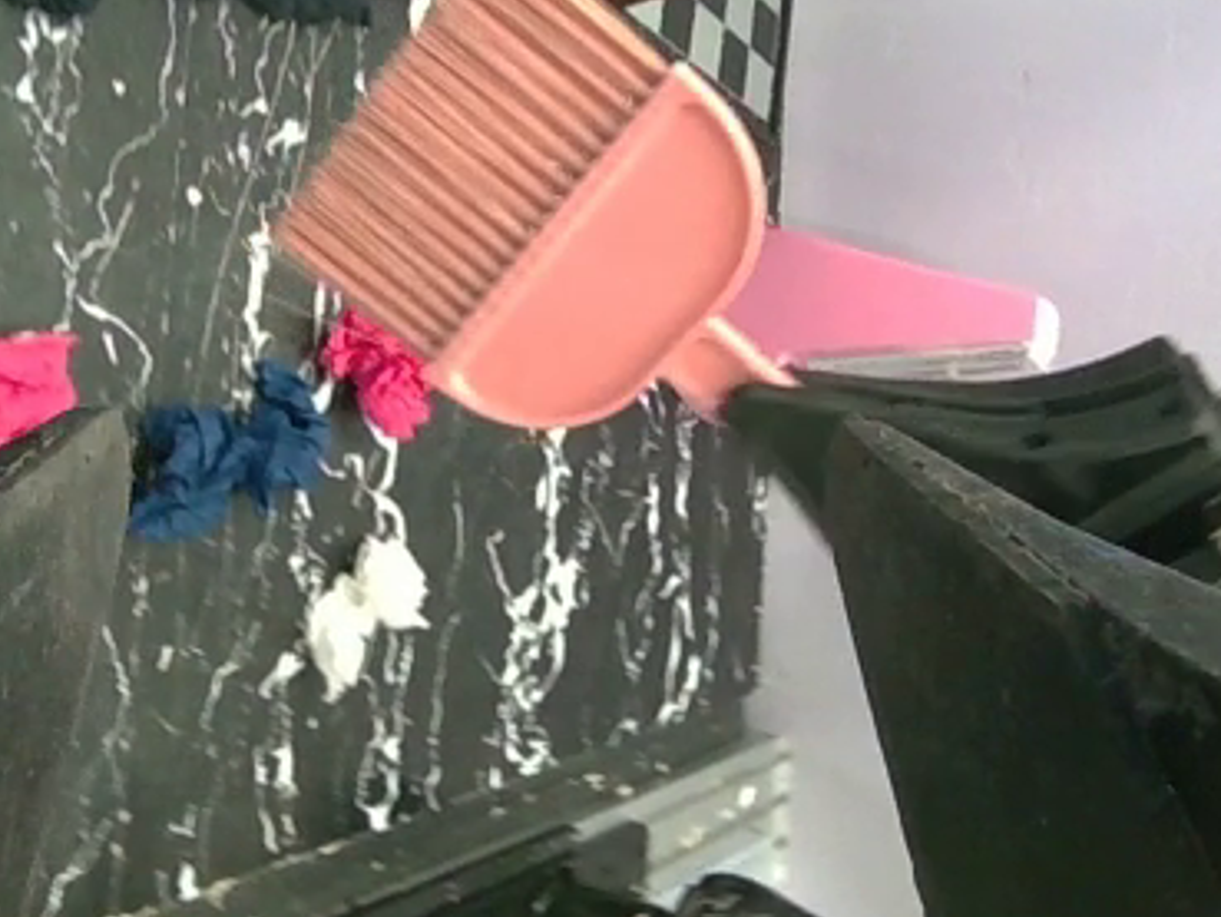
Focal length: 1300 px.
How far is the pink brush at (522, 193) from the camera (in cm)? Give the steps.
True span ≈ 13.1 cm
Endpoints: (384, 74), (742, 383)
Apparent span = sqrt((742 - 384)^2 + (383 - 74)^2) = 473 px
Depth = focal length * true span / apparent span = 1300 * 13.1 / 473 = 36.0 cm
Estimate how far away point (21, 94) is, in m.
0.415
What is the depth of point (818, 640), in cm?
86.2
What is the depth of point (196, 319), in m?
0.474
